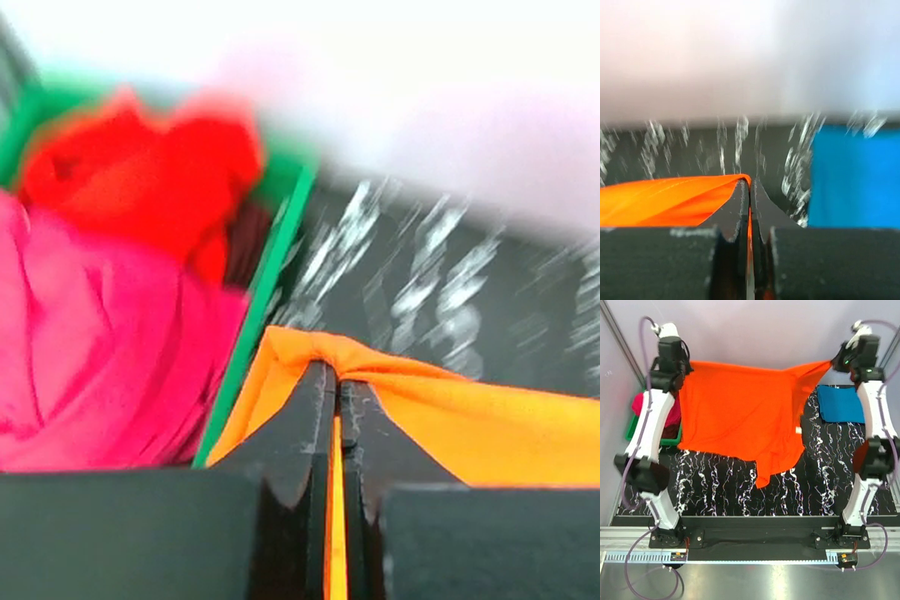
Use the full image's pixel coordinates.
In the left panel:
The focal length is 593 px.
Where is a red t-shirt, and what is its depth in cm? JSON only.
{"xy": [141, 171], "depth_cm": 44.6}
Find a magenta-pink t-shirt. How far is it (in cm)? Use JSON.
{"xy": [57, 330], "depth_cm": 38.1}
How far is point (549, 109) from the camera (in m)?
0.396
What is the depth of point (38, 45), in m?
0.462
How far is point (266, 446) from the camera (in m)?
0.091
